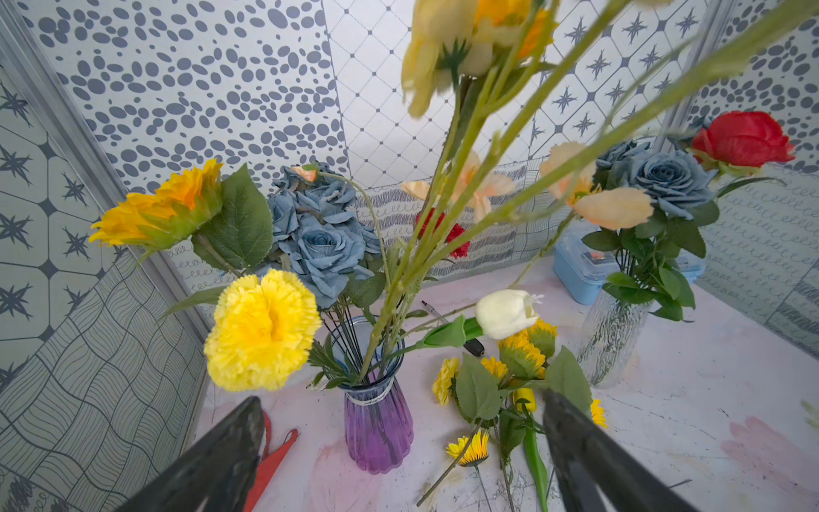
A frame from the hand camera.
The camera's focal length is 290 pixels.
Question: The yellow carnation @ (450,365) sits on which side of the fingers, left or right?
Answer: That's right.

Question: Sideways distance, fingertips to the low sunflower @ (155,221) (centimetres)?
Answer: 17.1 cm left, approximately.

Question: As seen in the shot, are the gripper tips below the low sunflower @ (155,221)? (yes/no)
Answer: Yes.

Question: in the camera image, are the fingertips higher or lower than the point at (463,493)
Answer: The fingertips are higher in the camera image.

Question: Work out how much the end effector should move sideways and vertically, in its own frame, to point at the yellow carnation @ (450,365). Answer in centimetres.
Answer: The gripper should go 8.1 cm right and 30.1 cm down.

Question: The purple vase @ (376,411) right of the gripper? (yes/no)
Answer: No.

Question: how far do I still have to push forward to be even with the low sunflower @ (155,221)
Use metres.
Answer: I'd say 0.123 m.

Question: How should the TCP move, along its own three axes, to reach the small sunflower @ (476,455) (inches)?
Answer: The hand-frame displacement from the fingertips to the small sunflower @ (476,455) is 4.1 in right, 13.4 in down and 7.0 in forward.

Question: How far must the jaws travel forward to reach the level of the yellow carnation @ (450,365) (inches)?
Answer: Close to 11.5 in.

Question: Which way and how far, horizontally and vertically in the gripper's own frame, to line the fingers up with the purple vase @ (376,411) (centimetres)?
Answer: The alignment correction needed for the purple vase @ (376,411) in the tool frame is 3.4 cm left and 24.6 cm down.

